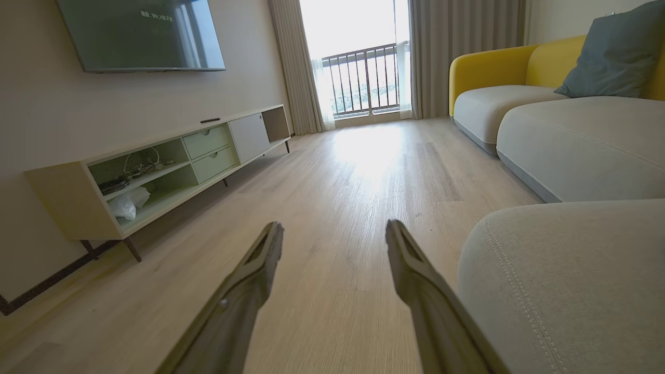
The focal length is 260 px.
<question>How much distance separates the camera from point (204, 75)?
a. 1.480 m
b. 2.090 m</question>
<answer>b</answer>
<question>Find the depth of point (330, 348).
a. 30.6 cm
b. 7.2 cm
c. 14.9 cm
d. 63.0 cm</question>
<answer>d</answer>
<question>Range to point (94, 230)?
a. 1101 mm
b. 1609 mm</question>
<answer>a</answer>
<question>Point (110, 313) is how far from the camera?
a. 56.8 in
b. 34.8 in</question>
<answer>b</answer>
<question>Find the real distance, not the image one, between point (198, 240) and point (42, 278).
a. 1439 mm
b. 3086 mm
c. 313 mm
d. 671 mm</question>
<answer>d</answer>
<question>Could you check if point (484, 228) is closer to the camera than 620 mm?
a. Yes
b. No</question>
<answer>a</answer>
